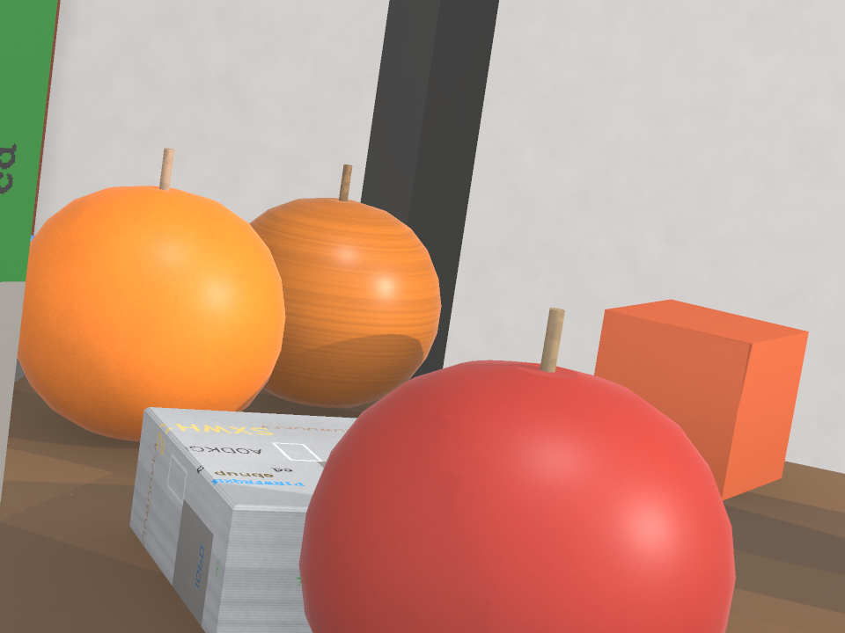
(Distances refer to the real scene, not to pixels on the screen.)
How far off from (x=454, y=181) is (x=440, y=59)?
133 mm

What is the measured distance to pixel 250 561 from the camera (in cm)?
35.3

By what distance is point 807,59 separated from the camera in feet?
10.497

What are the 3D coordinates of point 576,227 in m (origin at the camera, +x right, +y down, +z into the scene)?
(0.260, -0.150, 3.284)

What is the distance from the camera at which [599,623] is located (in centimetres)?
28.9

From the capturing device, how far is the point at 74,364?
18.17 inches

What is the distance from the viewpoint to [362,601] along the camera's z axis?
0.297m

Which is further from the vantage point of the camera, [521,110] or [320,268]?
[521,110]

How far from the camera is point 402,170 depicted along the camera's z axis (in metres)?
1.457

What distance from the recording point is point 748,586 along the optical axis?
17.47 inches

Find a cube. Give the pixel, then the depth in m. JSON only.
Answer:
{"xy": [711, 381], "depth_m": 0.516}

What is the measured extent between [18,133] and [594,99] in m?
3.041

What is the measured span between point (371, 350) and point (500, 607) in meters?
0.247

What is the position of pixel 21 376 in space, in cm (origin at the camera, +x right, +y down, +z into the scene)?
(-11.0, 1.6, 53.4)

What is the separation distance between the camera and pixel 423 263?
54.4 centimetres

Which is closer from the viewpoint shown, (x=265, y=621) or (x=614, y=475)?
(x=614, y=475)

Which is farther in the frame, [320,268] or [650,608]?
[320,268]

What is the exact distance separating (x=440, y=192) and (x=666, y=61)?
176.9cm
